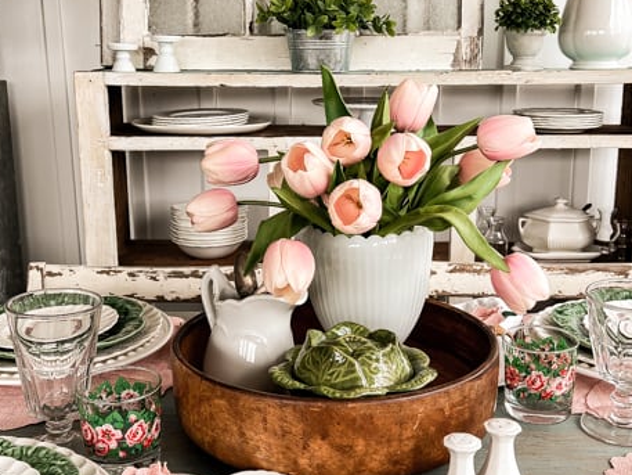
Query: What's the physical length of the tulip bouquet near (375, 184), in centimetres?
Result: 35.0 cm, roughly.
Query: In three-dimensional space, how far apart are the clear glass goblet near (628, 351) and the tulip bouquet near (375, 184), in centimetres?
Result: Looks like 30.5 cm.
